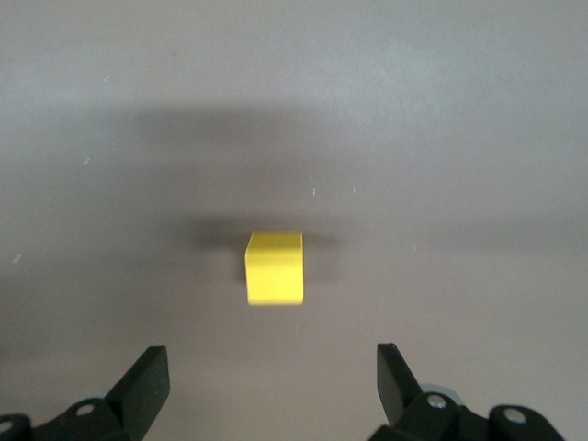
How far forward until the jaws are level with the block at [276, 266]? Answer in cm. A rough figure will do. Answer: Still 14 cm.
